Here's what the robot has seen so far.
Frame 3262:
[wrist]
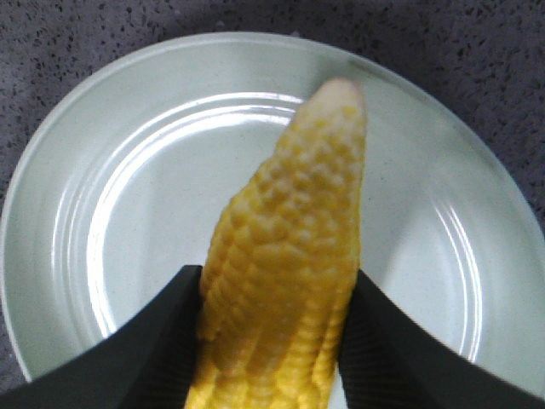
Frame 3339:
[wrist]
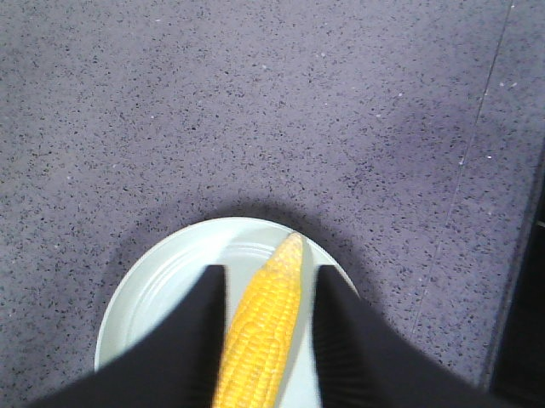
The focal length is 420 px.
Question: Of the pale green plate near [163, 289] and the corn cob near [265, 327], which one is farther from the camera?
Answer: The pale green plate

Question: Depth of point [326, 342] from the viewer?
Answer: 9.7 cm

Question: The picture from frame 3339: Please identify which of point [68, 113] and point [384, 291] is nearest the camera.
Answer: Point [384, 291]

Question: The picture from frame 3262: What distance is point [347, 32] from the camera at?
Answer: 14.2 cm

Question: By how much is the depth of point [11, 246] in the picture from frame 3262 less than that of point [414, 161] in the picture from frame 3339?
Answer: 18.2 cm

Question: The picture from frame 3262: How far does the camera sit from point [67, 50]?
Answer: 17.0 cm

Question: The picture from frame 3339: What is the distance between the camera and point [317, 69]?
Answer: 37.2 cm

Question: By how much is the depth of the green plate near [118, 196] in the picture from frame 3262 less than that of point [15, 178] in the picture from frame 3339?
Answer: 19.5 cm

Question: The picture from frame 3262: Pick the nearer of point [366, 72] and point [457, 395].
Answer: Point [457, 395]

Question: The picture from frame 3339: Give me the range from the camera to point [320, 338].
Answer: 10.3 cm

